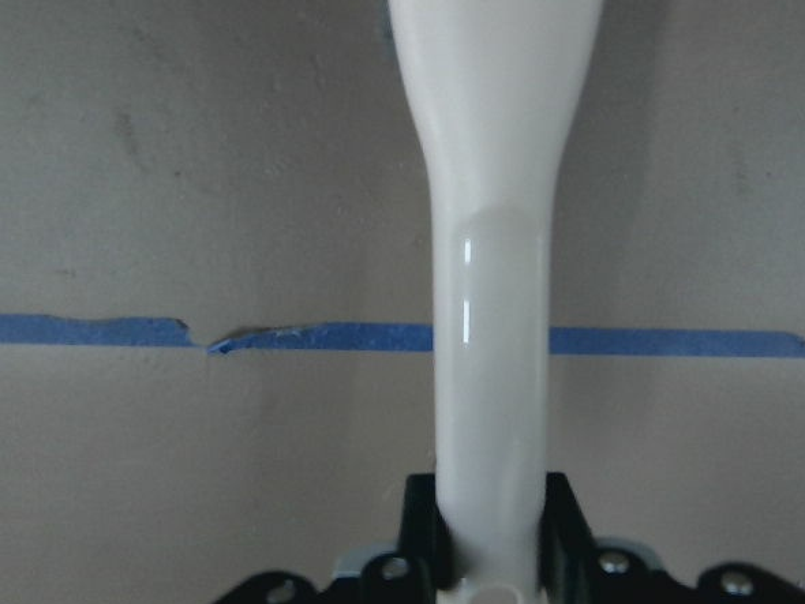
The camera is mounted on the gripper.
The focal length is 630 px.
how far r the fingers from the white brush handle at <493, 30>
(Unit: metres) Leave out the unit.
0.11

